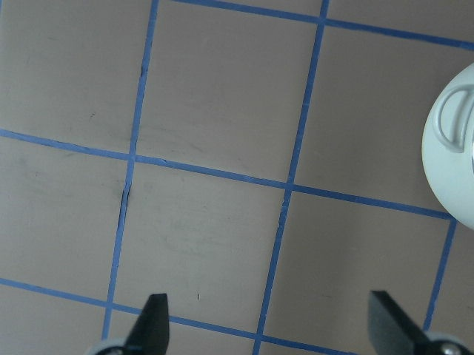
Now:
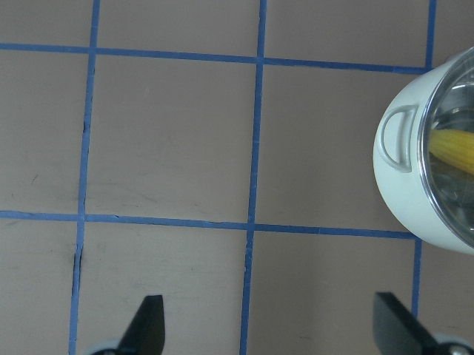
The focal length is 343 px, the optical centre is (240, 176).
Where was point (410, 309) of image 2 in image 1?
[433, 285]
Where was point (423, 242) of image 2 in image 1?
[458, 223]
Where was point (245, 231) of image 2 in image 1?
[283, 190]
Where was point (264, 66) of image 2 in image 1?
[325, 27]
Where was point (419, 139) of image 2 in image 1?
out of view
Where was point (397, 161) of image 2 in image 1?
[450, 140]
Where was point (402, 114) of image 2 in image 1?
[464, 92]
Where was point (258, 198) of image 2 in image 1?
[300, 160]
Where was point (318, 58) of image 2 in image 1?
[382, 24]
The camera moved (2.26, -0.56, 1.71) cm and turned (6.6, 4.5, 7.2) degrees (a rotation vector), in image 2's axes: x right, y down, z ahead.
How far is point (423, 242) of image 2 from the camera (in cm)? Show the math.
In image 1: (458, 223)
Lens distortion: small
With the camera's turn undone = (458, 223) rotated by (-6.6, -4.5, -7.2) degrees = (432, 235)
Shift in x = 432 - 423 = 9 px, too small to triangulate
Estimated depth ~ 48.7 cm
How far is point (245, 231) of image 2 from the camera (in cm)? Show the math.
In image 1: (283, 190)
Lens distortion: small
With the camera's turn undone = (283, 190) rotated by (-6.6, -4.5, -7.2) degrees = (260, 226)
Shift in x = 260 - 245 = 15 px
Pixels from centre = 260 - 240 = 20 px
Depth = (focal length * move right - pixels from centre * move ahead) / shift = (343 * 2.26 - 20 * 1.71) / 15 = (775.18 - 34.2) / 15 = 740.98 / 15 = 49.4 cm
